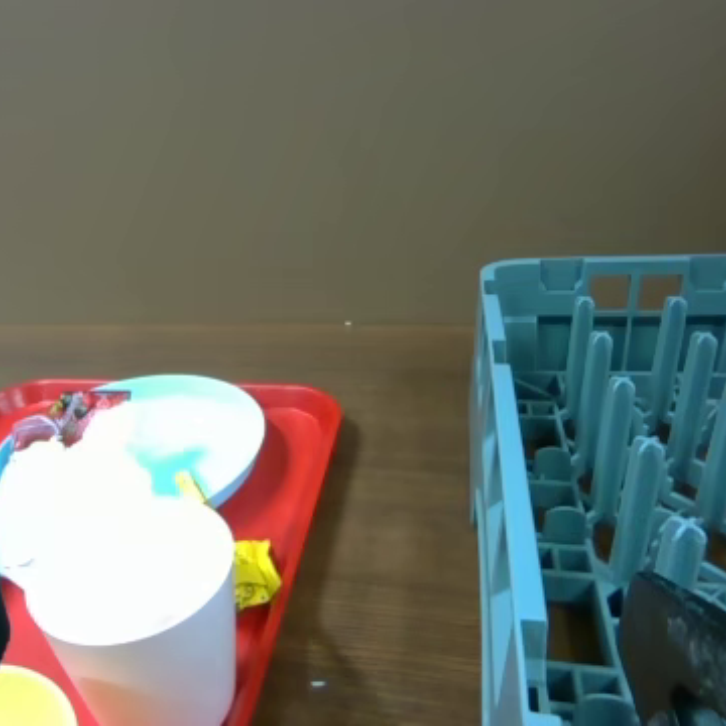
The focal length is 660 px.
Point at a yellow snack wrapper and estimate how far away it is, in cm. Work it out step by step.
Location: (257, 571)
Opposite edges: (257, 541), (257, 603)
Size in pixels = 603 - 541 = 62 px
True size: about 3.2 cm
Distance = focal length * true size / size in pixels = 660 * 3.2 / 62 = 34.1 cm
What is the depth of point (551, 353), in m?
0.476
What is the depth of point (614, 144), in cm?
52.3
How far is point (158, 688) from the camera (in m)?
0.225
